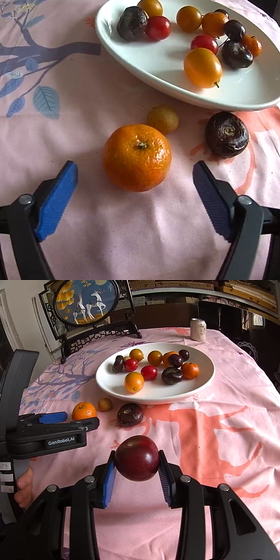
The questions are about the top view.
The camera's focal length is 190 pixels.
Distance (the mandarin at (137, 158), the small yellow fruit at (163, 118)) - 1.7 inches
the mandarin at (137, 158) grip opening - 1.7 inches
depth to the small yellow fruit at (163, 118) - 5.4 inches
